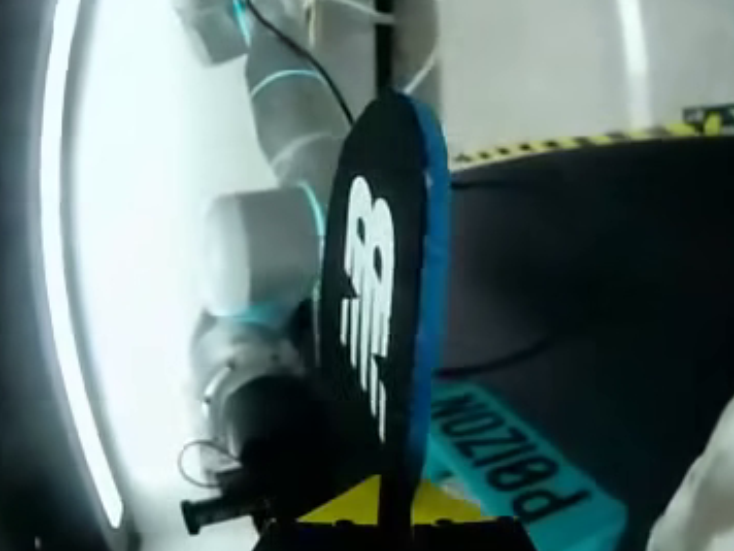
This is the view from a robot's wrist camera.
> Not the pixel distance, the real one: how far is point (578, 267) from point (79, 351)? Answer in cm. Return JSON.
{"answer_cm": 332}
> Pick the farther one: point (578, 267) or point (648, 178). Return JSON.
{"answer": "point (578, 267)"}
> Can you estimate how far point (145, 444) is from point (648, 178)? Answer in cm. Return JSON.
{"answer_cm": 357}
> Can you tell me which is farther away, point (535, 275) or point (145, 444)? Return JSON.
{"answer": "point (145, 444)"}
